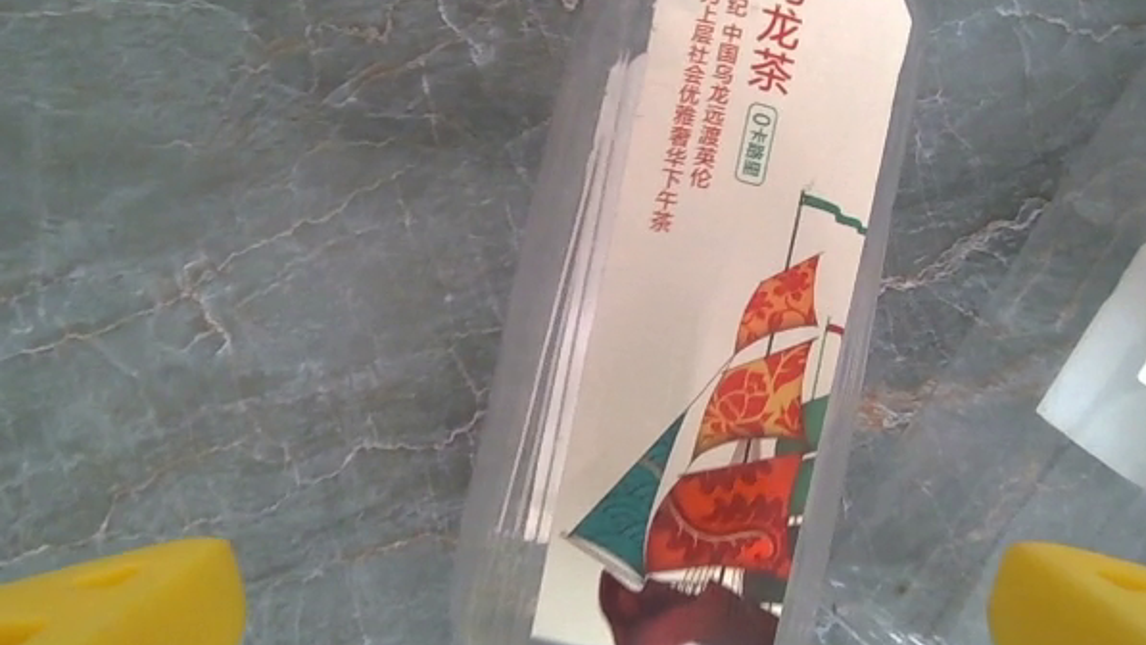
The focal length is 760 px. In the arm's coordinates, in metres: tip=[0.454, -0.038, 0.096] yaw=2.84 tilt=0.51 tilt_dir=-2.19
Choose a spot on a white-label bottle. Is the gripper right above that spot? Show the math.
White-label bottle: pixel (659, 475)
Where the gripper would land: (597, 540)
Offset right in the image: about 0.009 m
Offset up in the image: about 0.009 m
Image right, in the arm's axes = (cos(yaw), sin(yaw)) = (cos(2.84), sin(2.84)) = (-0.955, 0.297)
Image up, in the arm's axes = (-sin(yaw), cos(yaw)) = (-0.297, -0.955)
Move = offset right * image right + offset up * image up = 0.009 * (-0.955, 0.297) + 0.009 * (-0.297, -0.955) = (-0.011, -0.006) m
Target = tip + move = (0.454, -0.038) + (-0.011, -0.006) = (0.443, -0.044) m
Distance to move = sqrt((-0.011)^2 + (-0.006)^2) = 0.013 m
Lined up (within 0.02 m)? 0.013 < 0.02, so yes
